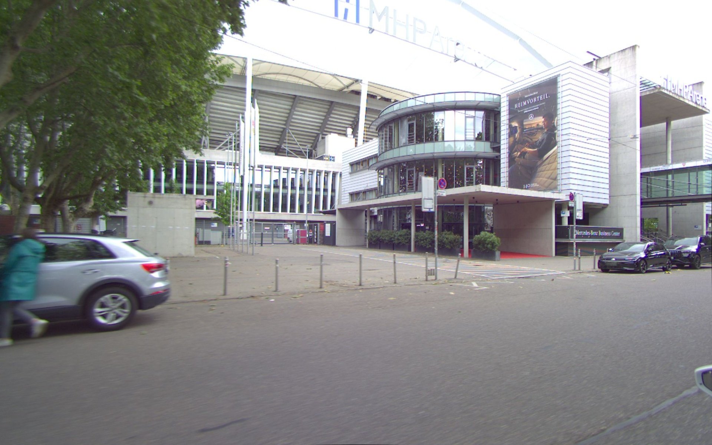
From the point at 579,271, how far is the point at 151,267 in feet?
56.2

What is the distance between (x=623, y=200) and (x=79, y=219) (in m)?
49.7

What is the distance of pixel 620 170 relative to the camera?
32.3 metres

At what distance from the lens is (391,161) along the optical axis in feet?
125

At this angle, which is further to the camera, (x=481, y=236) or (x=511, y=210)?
(x=511, y=210)

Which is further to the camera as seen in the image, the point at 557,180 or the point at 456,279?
the point at 557,180

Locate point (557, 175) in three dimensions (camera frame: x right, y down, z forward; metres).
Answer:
(15.69, -3.77, 28.74)

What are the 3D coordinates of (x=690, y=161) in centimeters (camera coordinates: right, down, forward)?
(2954, -543, 3254)

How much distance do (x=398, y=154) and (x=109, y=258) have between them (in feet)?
104

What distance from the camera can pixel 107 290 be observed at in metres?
5.97

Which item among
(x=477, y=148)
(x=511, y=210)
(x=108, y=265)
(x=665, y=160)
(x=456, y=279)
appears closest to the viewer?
(x=108, y=265)

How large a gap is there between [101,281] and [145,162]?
18626 mm

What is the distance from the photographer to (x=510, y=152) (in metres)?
32.5

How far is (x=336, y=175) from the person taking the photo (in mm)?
68302

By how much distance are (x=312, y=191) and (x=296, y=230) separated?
74.8 ft

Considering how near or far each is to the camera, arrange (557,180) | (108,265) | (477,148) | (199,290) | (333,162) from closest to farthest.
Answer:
(108,265)
(199,290)
(557,180)
(477,148)
(333,162)

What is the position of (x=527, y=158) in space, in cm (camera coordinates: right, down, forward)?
(1433, -548, 3110)

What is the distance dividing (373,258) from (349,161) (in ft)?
129

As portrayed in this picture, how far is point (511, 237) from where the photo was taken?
1231 inches

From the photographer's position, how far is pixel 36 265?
5317 millimetres

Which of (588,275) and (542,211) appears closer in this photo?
(588,275)

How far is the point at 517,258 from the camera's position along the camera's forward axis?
2316cm

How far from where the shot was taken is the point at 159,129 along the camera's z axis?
57.8 feet
